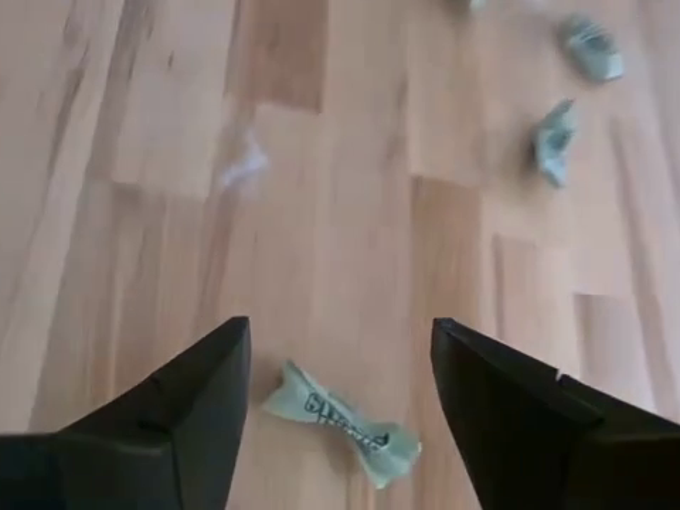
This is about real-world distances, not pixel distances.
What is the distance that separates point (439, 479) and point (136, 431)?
152mm

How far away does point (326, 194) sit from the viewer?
193mm

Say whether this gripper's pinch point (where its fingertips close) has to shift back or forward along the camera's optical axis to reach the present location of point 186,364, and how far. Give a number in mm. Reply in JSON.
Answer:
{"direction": "back", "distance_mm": 31}

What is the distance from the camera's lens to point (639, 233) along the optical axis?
0.264 meters

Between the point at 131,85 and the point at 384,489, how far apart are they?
0.180 m

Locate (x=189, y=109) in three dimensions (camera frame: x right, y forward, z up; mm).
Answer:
(-60, 179, 58)

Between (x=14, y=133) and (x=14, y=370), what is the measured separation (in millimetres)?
81

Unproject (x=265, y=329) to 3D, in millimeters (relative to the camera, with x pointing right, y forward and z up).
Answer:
(-28, 167, -27)

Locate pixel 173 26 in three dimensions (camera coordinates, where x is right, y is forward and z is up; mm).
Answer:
(-70, 186, 96)

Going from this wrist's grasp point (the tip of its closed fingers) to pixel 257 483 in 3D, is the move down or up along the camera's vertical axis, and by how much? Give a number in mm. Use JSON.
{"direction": "down", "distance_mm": 58}

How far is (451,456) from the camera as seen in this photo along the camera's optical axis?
0.598 ft

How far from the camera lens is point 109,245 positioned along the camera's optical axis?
6.02 inches

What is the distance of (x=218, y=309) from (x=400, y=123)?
4.81 inches

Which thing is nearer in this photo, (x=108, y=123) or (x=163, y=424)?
(x=163, y=424)

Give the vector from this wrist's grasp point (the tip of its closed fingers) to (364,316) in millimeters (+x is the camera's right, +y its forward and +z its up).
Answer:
(8, 75, -5)

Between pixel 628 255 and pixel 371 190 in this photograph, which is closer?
pixel 371 190

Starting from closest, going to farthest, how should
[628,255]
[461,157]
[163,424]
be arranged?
[163,424] < [461,157] < [628,255]

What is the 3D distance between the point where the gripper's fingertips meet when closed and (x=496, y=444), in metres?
0.041

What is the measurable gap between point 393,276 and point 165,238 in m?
0.093

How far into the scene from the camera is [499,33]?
10.44 inches

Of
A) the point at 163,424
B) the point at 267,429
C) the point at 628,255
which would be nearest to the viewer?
the point at 163,424

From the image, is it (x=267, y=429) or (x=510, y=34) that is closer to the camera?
(x=267, y=429)

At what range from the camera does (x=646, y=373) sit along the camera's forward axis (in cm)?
23.7

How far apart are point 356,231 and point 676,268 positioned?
19.5 cm

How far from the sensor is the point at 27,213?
0.476 feet

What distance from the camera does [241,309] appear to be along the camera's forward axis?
0.165m

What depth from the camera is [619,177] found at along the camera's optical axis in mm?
271
